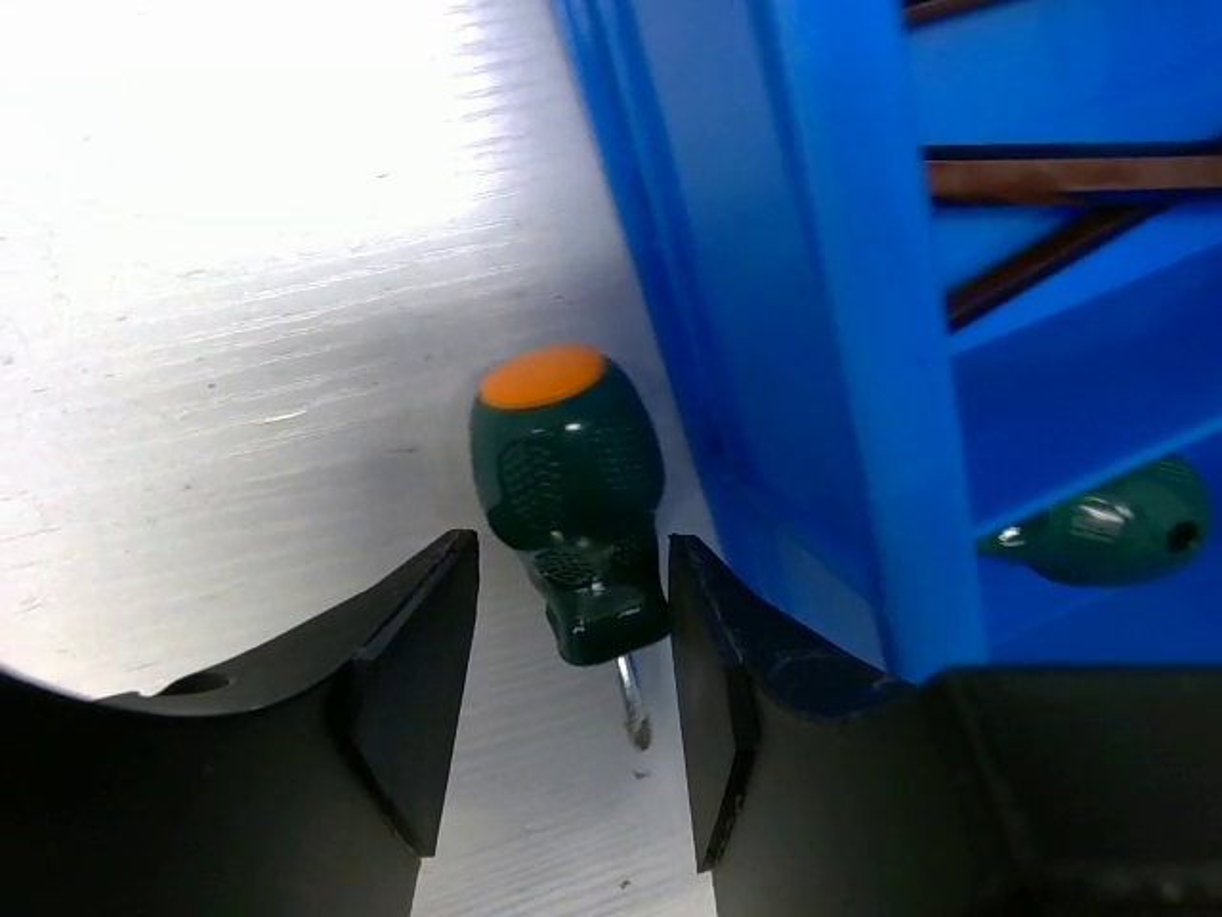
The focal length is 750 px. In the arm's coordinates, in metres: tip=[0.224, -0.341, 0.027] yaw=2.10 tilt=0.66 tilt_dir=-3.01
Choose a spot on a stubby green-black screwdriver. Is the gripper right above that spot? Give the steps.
Stubby green-black screwdriver: at (569, 488)
Going straight down, the gripper lands at: (569, 550)
Error right in the image ≈ -0.004 m
Error up in the image ≈ 0.019 m
Image right, in the arm's axes = (cos(yaw), sin(yaw)) = (cos(2.10), sin(2.10)) = (-0.505, 0.863)
Image up, in the arm's axes = (-sin(yaw), cos(yaw)) = (-0.863, -0.505)
Move = error right × image right + error up × image up = -0.004 × (-0.505, 0.863) + 0.019 × (-0.863, -0.505) = (-0.014, -0.013) m
Target = tip + move = (0.224, -0.341) + (-0.014, -0.013) = (0.210, -0.354) m
Distance to move = √((-0.014)² + (-0.013)²) = 0.019 m
Lined up (within 0.02 m)? 0.019 < 0.02, so yes
